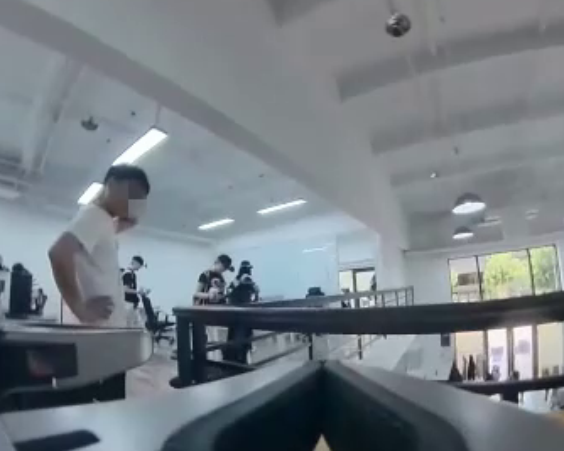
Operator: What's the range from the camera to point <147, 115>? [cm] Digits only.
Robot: 349.5
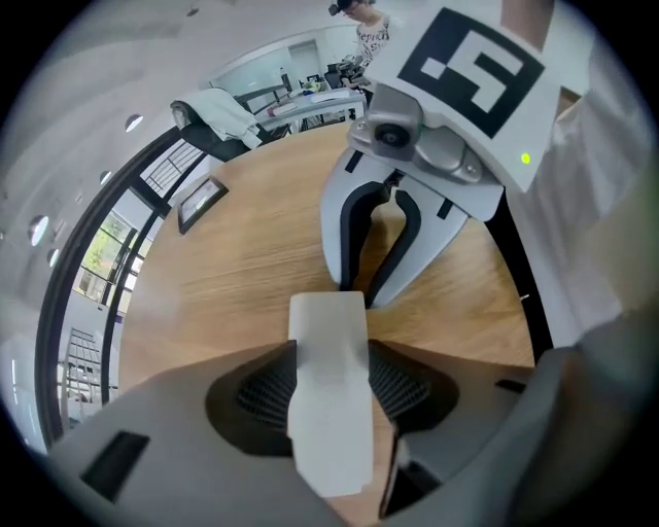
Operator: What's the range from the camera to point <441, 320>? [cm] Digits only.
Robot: 12.1
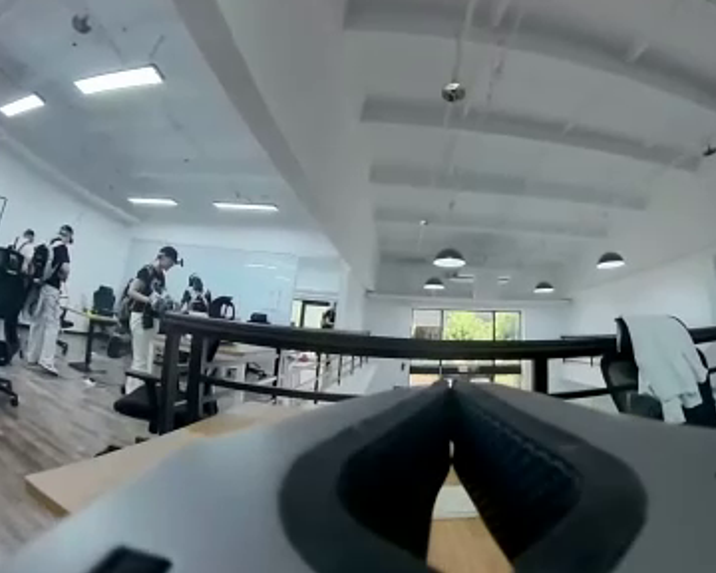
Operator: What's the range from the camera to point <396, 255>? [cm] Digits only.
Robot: 633.2
